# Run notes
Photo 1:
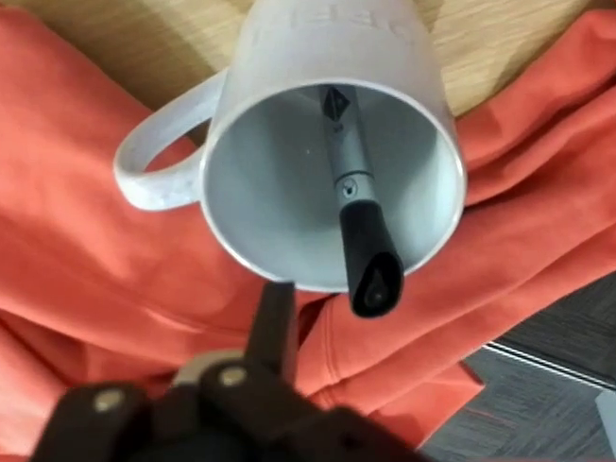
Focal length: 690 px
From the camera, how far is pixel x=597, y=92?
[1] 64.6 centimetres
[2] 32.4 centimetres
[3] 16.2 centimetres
[2] 32.4 centimetres
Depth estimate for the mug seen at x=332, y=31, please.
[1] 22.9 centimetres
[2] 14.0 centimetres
[1] 22.9 centimetres
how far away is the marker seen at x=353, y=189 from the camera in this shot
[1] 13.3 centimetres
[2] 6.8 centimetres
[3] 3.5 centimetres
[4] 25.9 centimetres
[4] 25.9 centimetres
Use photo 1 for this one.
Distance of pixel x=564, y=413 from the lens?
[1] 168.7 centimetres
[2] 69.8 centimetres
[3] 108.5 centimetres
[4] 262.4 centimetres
[1] 168.7 centimetres
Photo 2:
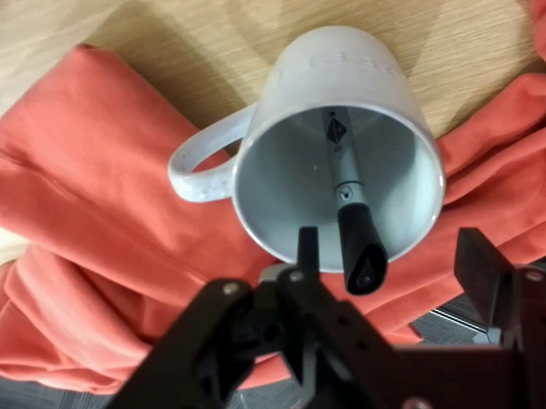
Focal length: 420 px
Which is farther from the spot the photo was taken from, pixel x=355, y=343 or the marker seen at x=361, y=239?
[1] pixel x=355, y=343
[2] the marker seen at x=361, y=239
[2] the marker seen at x=361, y=239
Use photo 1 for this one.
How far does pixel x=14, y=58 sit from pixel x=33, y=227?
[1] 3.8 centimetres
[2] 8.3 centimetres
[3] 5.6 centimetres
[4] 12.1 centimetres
[2] 8.3 centimetres
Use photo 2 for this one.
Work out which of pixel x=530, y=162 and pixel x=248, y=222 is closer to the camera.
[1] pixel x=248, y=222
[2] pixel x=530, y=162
[1] pixel x=248, y=222
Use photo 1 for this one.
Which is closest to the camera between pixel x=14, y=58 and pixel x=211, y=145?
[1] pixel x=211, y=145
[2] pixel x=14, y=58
[1] pixel x=211, y=145
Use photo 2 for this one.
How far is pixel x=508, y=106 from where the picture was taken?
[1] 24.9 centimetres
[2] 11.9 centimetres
[1] 24.9 centimetres
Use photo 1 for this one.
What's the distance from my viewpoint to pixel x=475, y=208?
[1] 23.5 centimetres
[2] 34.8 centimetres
[2] 34.8 centimetres
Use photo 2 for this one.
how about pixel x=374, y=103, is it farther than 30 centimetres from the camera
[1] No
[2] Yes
[1] No
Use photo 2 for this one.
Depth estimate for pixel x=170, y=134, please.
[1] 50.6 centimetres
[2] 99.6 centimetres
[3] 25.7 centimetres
[3] 25.7 centimetres
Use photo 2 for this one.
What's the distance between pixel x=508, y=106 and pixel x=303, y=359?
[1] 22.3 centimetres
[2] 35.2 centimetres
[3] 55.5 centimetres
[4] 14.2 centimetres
[1] 22.3 centimetres
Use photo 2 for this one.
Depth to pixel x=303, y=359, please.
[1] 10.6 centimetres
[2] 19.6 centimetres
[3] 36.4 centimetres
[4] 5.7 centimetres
[1] 10.6 centimetres
